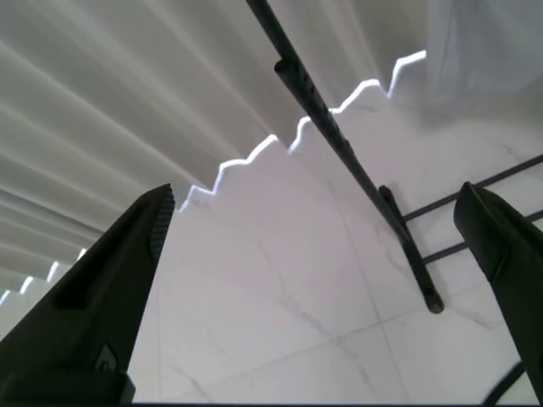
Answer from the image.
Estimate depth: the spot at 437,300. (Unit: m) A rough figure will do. Maybe 0.93 m.
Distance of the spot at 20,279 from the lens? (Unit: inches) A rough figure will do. 72 in from the camera.
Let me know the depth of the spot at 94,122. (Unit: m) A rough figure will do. About 1.24 m from the camera.
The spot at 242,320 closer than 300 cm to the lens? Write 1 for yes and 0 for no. 1
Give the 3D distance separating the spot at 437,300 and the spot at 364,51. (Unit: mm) approx 809 mm
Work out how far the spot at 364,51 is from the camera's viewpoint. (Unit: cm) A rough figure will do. I'd say 119 cm.
